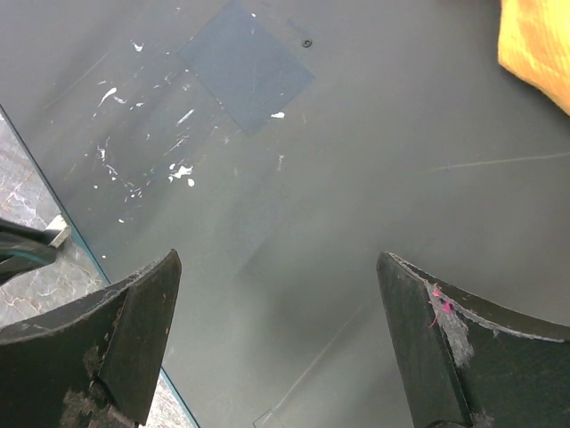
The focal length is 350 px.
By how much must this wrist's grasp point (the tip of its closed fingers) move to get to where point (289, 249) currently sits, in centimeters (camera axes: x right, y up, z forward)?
(0.5, 0.2, 3.8)

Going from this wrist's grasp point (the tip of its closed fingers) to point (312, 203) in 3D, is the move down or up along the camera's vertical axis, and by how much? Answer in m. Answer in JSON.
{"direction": "up", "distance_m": 0.027}

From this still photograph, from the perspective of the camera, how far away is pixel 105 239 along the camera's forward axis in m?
0.216

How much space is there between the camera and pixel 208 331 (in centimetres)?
19.1

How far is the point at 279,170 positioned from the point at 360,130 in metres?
0.049

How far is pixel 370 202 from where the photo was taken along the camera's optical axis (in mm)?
180

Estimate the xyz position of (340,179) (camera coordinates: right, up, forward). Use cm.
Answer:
(3.1, 1.9, 18.6)

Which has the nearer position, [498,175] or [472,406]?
[472,406]

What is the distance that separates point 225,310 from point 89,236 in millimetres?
103

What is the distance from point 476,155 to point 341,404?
0.458ft

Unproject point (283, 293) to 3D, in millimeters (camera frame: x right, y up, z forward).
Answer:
(0, -42, 184)

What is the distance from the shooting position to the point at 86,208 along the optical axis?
22.3cm

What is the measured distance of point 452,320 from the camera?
0.085 m

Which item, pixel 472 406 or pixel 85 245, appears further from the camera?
pixel 85 245

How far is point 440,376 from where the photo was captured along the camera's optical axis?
0.092m

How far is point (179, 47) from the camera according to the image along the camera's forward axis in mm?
224

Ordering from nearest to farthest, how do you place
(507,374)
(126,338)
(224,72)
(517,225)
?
(507,374) → (126,338) → (517,225) → (224,72)

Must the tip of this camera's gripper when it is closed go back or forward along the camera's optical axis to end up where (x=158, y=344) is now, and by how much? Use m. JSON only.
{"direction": "back", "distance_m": 0.025}

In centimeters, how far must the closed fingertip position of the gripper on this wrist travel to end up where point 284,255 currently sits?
3.8

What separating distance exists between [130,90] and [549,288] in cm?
25.9

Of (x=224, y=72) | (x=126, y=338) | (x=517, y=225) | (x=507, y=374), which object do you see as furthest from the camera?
(x=224, y=72)

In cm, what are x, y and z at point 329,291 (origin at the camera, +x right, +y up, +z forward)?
(2.4, -3.9, 17.8)

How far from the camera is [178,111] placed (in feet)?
0.711

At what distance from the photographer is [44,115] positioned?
0.797 feet

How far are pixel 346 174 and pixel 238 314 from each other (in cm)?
9.5

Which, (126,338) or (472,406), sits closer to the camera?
(472,406)

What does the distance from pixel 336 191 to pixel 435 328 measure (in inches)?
4.00
